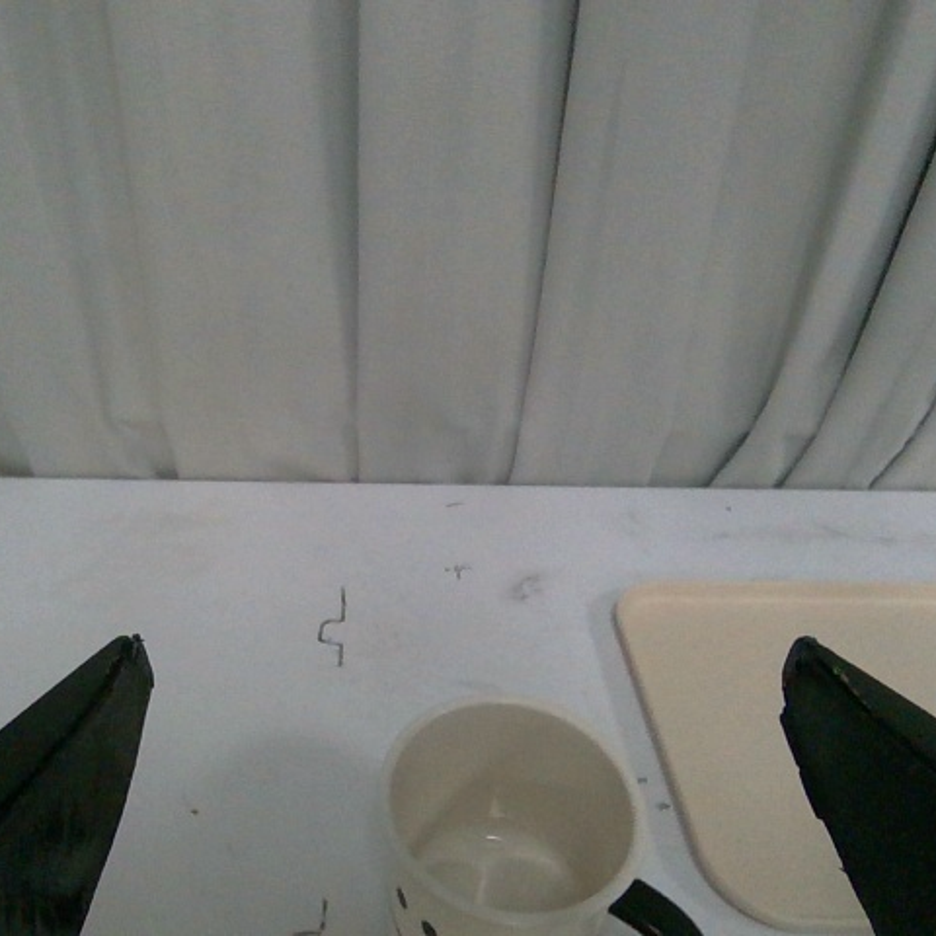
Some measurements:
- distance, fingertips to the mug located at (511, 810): 10.8 in
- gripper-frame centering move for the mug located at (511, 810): right 2.0 in, then down 9.0 in
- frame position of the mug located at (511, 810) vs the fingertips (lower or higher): lower
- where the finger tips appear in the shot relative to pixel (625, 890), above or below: above
